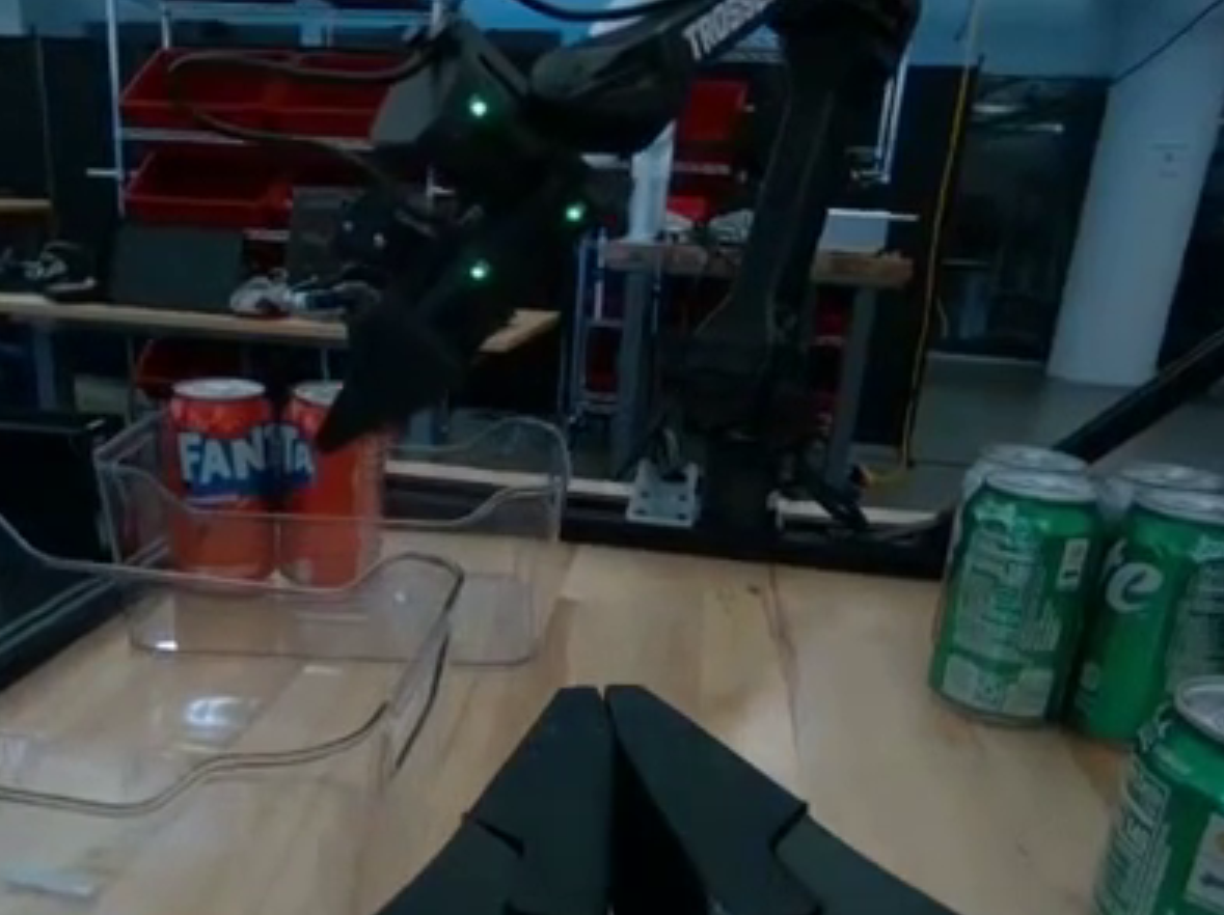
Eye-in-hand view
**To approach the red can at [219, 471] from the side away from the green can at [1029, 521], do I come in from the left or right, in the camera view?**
left

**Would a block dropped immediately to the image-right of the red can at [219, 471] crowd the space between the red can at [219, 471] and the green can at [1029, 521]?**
yes

